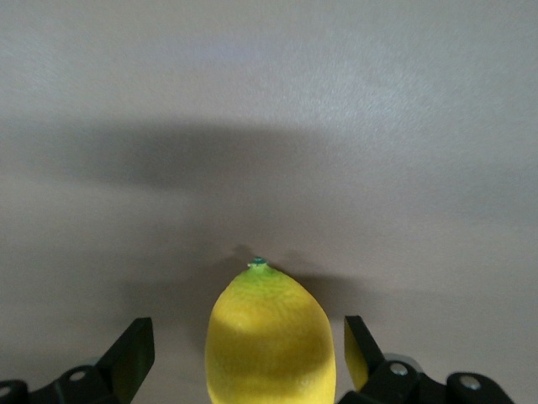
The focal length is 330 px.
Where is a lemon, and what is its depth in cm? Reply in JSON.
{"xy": [270, 348], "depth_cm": 13.3}
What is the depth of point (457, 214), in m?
0.172
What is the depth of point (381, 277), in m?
0.181
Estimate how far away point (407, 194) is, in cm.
17.0
